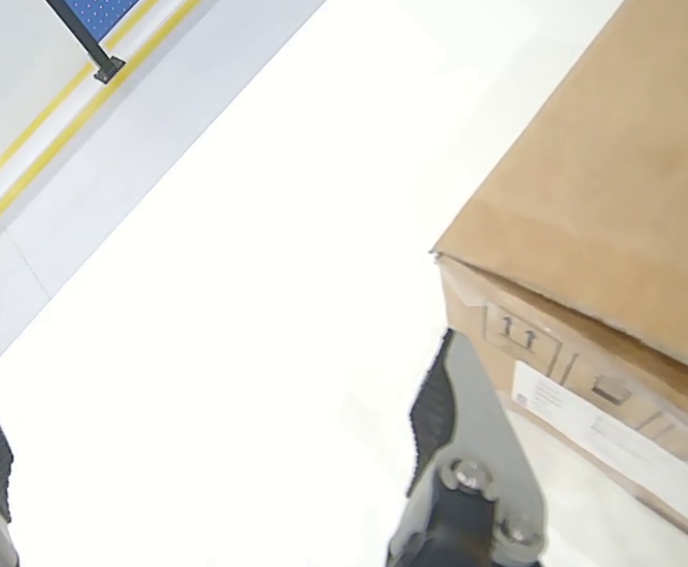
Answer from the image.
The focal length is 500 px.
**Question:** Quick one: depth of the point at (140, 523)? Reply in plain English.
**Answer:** The point at (140, 523) has a depth from the camera of 35.6 centimetres.

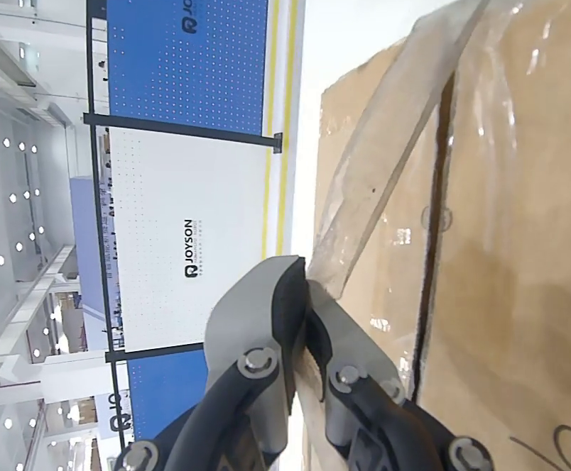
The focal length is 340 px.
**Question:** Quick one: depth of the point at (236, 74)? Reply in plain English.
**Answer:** The point at (236, 74) has a depth from the camera of 240.9 centimetres.

